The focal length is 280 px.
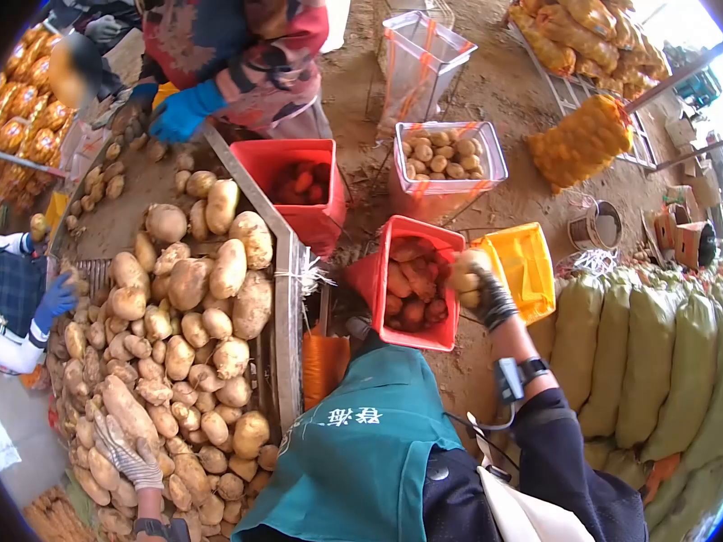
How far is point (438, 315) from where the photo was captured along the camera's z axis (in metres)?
0.744

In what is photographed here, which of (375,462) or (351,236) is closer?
(375,462)

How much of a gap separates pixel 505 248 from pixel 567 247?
0.613m

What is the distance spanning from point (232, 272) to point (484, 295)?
0.429 metres

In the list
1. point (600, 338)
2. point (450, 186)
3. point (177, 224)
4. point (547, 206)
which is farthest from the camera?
point (547, 206)

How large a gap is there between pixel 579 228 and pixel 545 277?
2.651ft

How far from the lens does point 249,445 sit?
406mm

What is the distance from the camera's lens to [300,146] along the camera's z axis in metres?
0.666

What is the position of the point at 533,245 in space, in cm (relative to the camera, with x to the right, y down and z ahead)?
(50.5, -7.8, 70.1)

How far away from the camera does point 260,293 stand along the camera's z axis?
0.441m

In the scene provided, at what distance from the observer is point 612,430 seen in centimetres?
64.0

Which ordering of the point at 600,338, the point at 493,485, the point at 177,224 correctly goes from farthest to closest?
the point at 600,338
the point at 177,224
the point at 493,485

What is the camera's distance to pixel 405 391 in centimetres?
38.0

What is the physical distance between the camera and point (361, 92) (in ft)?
4.397

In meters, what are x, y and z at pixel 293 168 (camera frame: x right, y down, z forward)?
(-0.250, -0.374, 0.942)

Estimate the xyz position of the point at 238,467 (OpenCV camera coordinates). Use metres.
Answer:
(-0.252, 0.389, 0.410)

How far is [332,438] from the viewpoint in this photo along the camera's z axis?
0.268 metres

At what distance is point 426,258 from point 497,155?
361 millimetres

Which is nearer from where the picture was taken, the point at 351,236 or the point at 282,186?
the point at 282,186

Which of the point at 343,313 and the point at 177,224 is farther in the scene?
the point at 343,313

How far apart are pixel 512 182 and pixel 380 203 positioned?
75.3 cm

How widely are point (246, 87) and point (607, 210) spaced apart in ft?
5.206

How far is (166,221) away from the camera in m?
0.437
